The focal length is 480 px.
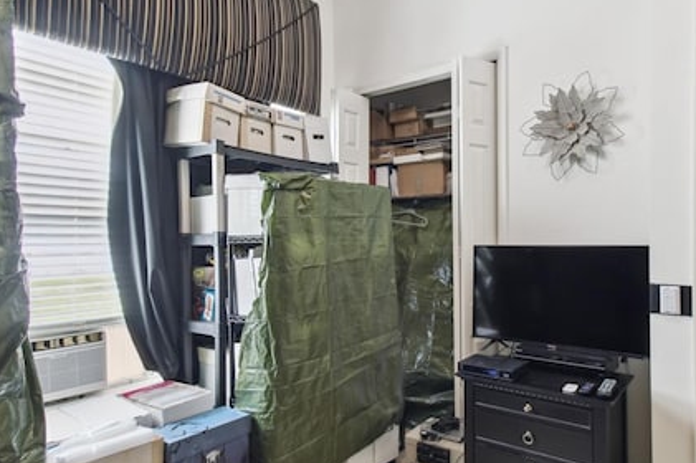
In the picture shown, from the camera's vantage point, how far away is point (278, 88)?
10.0 ft

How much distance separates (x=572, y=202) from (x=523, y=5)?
117 cm

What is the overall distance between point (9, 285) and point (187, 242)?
3.46 feet

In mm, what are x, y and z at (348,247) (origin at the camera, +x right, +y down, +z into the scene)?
(16, 81, 2528)

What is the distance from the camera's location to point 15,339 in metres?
1.58

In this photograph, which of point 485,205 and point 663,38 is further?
point 485,205

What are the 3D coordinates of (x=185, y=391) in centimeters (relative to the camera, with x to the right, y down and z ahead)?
(-73, 74, 237)

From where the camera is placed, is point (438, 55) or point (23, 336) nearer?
point (23, 336)

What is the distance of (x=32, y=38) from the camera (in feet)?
7.68

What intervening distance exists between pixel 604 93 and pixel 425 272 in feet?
5.15

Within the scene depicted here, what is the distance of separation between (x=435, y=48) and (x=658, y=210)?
1743 mm

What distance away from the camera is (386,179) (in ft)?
10.9

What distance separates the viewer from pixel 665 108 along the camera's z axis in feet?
6.05

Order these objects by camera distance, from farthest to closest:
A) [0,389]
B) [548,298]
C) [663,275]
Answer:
1. [548,298]
2. [663,275]
3. [0,389]

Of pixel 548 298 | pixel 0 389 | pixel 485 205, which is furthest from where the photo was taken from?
pixel 485 205

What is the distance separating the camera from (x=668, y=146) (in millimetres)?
1837

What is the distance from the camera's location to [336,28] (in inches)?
141

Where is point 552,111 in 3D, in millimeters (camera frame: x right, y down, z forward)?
(1116, -650, 2461)

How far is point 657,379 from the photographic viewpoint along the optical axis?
6.10 ft

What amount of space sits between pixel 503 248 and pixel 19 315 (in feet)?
6.46

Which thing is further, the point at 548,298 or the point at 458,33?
the point at 458,33

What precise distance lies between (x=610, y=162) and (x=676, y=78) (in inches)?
21.4

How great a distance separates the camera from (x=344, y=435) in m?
2.46
